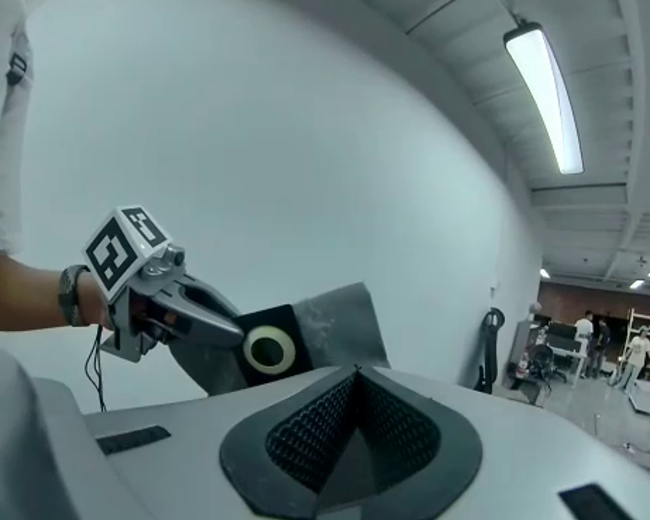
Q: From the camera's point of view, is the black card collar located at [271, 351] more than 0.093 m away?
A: Yes.
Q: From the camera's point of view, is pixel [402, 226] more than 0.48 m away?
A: Yes.
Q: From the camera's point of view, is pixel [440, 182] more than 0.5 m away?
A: Yes.
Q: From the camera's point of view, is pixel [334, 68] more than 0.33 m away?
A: Yes.
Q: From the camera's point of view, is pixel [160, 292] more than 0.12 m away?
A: Yes.
